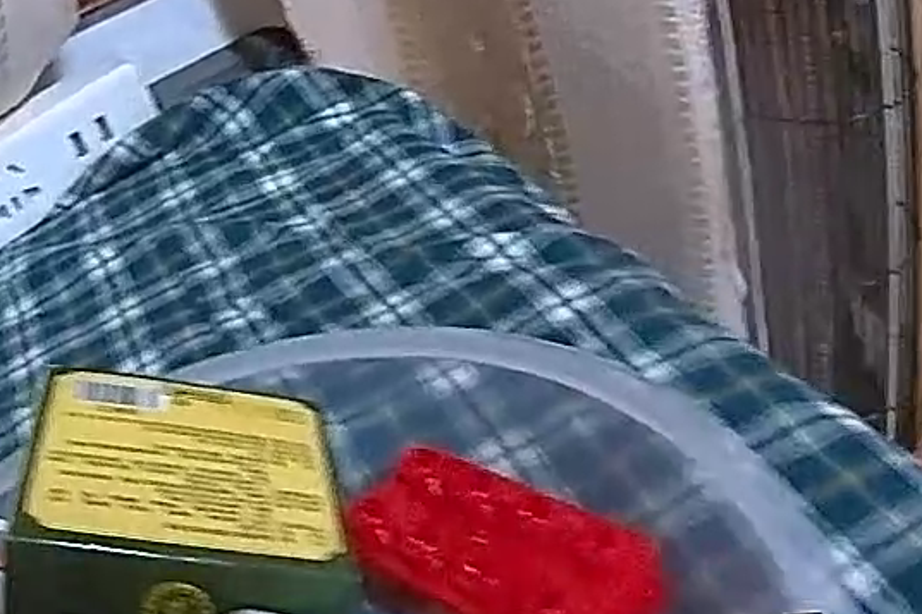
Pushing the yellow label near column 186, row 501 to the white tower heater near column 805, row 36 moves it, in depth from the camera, farther
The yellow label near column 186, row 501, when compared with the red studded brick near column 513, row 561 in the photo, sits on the left.
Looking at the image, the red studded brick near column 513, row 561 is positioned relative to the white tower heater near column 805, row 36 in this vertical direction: down.
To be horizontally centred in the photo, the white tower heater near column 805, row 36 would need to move left.
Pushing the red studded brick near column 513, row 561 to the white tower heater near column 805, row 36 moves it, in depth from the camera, farther
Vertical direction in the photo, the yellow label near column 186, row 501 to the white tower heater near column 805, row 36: up.
